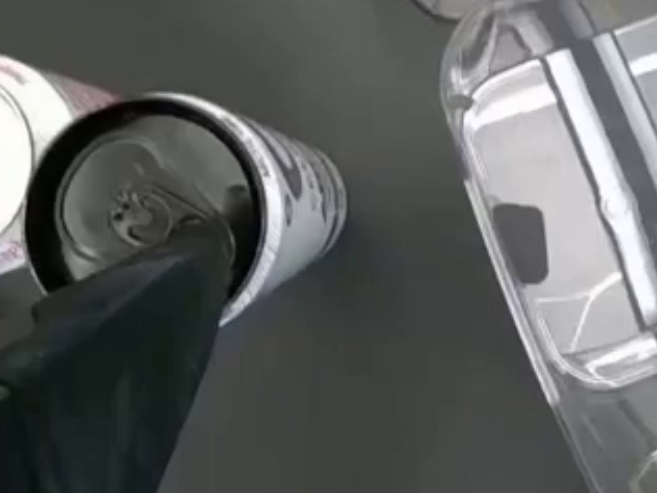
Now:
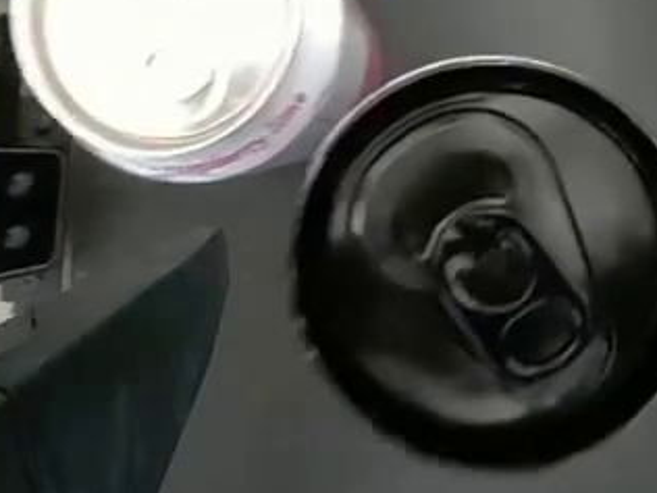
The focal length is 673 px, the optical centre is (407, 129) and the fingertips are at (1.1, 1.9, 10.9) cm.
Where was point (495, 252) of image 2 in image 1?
[144, 210]
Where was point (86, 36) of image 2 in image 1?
out of view
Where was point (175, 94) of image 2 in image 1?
out of view
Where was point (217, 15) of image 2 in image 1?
out of view
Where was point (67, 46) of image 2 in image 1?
out of view
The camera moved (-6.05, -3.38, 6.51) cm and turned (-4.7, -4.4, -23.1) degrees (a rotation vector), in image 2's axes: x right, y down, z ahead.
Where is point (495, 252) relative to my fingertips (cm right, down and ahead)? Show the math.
Match in image 1: (144, 210)
Lens distortion: small
With the camera's turn undone = (144, 210) rotated by (4.7, 4.4, 23.1) degrees = (201, 58)
Shift in x = 201 − 495 = -294 px
Pixels from centre = 201 − 407 = -206 px
Depth = (focal length × move right − pixels from centre × move ahead) ÷ shift = (673 × (-6.05) − (-206) × 6.51) ÷ (-294) = (-4071.65 − (-1341.06)) ÷ (-294) = -2730.59 ÷ (-294) = 9.3 cm
Right of the camera = (x − centre x) × depth ÷ focal length = (495 − 407) × 9.3 ÷ 673 = 1.2 cm
Down from the camera = (y − centre y) × depth ÷ focal length = (252 − 129) × 9.3 ÷ 673 = 1.7 cm
Offset = (right, down, depth) − fingertips = (1.2, 1.7, 9.3) − (1.1, 1.9, 10.9) = (0.1, -0.2, -1.6) cm
Is that point where the fingertips would close? yes
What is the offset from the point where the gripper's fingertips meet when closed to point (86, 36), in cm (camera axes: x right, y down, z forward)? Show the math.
Match in image 1: out of view, so can't triangulate
Depth by eye ≈ 13.5 cm
Right of the camera = (x − centre x) × depth ÷ focal length = (86 − 407) × 13.5 ÷ 673 = -6.4 cm
Down from the camera = (y − centre y) × depth ÷ focal length = (36 − 129) × 13.5 ÷ 673 = -1.9 cm
Offset = (right, down, depth) − fingertips = (-6.4, -1.9, 13.5) − (1.1, 1.9, 10.9) = (-7.5, -3.8, 2.6) cm
Is that point where the fingertips would close? no
